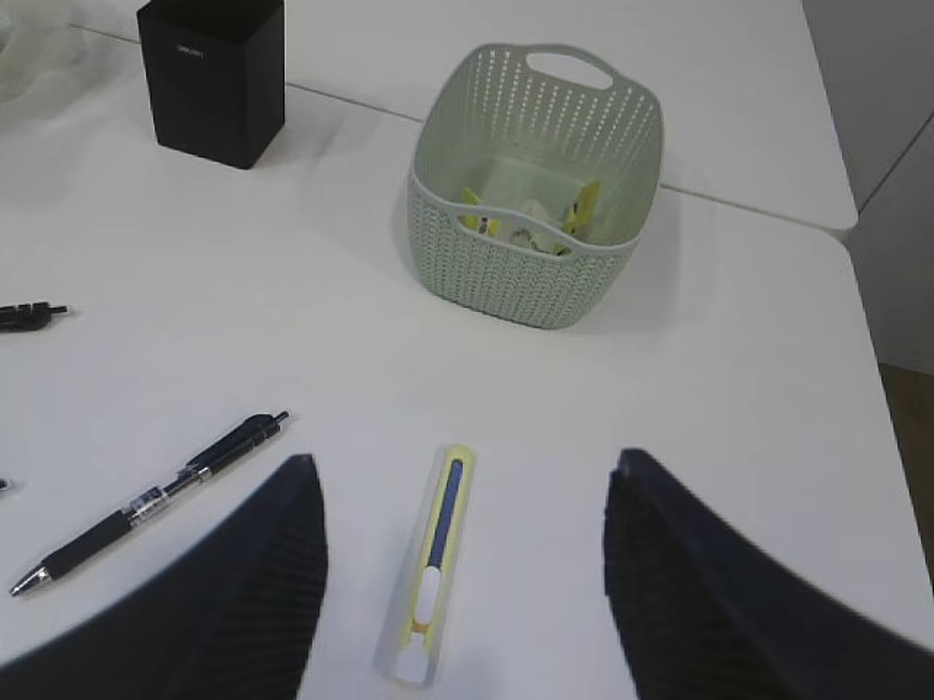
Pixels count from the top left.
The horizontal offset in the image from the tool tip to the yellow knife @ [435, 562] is 1 centimetre left.
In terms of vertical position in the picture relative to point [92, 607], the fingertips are further up.
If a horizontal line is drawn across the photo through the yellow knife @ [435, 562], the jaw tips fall above it.
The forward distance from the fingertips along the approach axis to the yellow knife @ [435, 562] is 17 centimetres.
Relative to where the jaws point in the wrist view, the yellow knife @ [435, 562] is 18 centimetres down.
